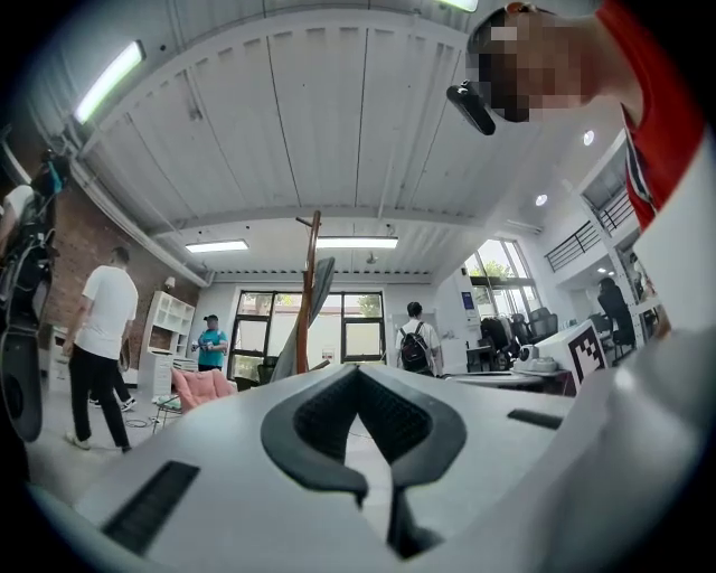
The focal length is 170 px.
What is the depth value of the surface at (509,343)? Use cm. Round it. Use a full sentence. Looking through the camera, the surface at (509,343) is about 323 centimeters away.
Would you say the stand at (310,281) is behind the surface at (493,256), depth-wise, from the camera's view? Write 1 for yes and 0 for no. 0
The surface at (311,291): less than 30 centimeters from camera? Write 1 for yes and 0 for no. 0
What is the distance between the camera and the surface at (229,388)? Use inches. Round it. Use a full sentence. The surface at (229,388) appears at a camera distance of 49 inches.
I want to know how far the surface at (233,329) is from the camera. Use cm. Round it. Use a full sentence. The estimated depth of the surface at (233,329) from the camera is 352 centimeters.
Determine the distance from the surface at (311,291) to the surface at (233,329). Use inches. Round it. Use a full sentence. As the crow flies, the surface at (311,291) to the surface at (233,329) is 167 inches.
